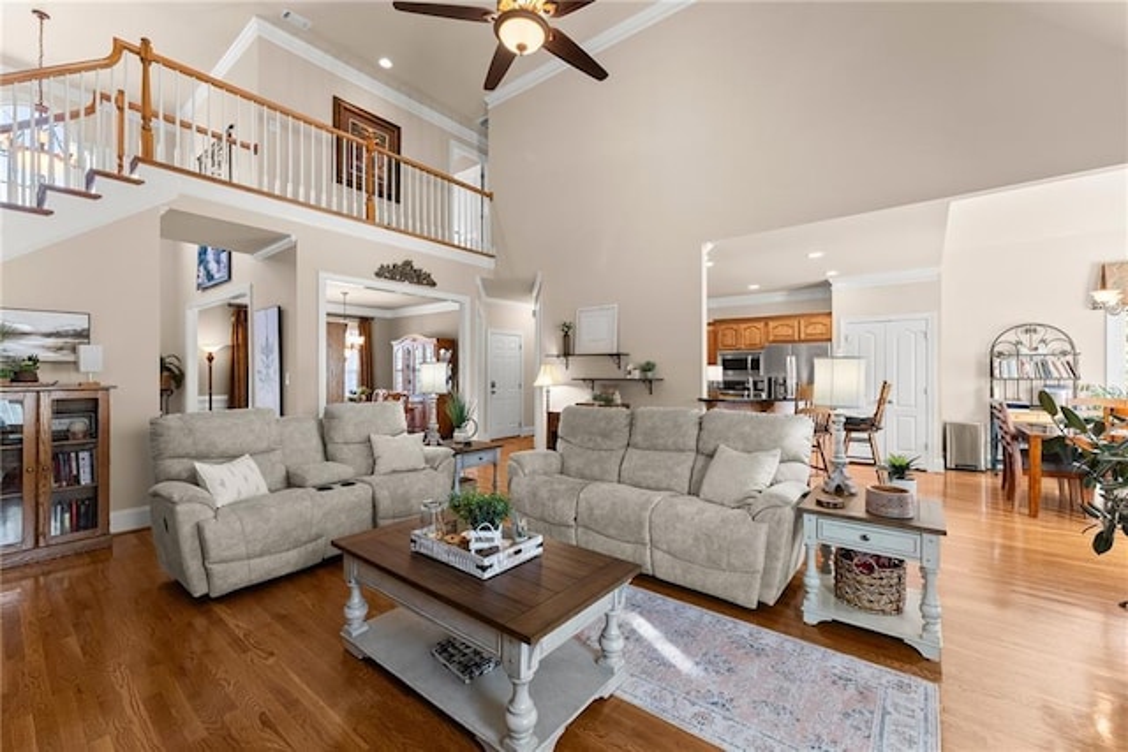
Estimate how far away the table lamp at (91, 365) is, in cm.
361.5
